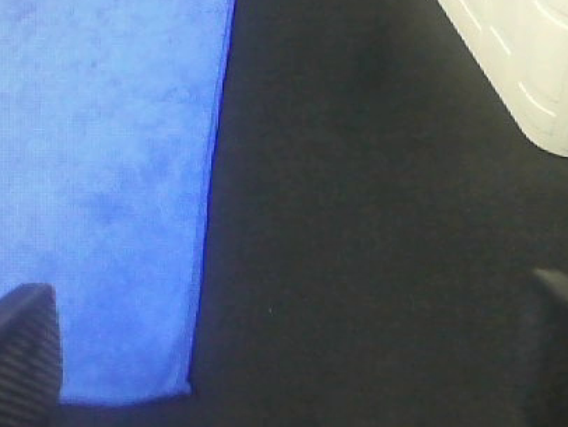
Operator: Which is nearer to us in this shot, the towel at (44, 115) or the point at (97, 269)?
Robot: That would be the point at (97, 269).
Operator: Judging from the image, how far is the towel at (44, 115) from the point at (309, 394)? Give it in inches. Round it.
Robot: Estimated: 11 inches.
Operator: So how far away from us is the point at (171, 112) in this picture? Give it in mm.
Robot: 493 millimetres, roughly.
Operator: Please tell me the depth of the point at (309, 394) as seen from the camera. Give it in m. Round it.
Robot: Looks like 0.37 metres.
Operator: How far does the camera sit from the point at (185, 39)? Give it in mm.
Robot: I'd estimate 532 millimetres.
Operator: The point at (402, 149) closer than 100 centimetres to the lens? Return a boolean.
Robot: True
